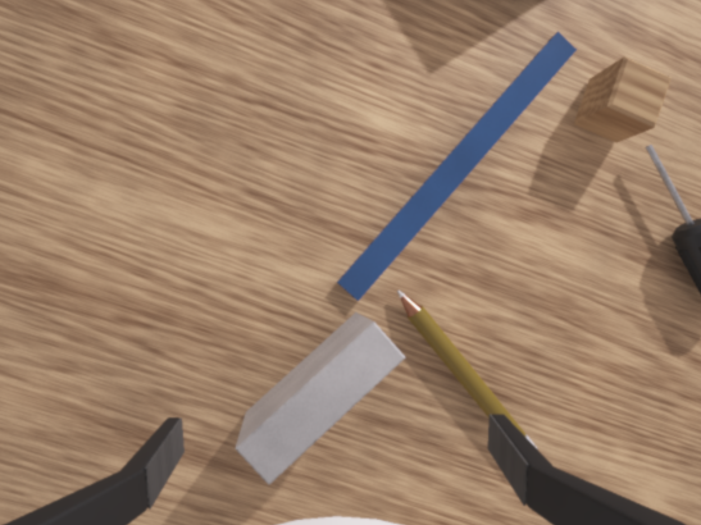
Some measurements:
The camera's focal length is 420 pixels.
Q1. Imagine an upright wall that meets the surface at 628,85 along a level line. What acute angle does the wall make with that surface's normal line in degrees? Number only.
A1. 0

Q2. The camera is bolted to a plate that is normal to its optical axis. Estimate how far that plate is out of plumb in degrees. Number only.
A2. 81

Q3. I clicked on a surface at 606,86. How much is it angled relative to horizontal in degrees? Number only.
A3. 90

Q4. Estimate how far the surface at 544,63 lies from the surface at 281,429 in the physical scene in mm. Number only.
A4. 223

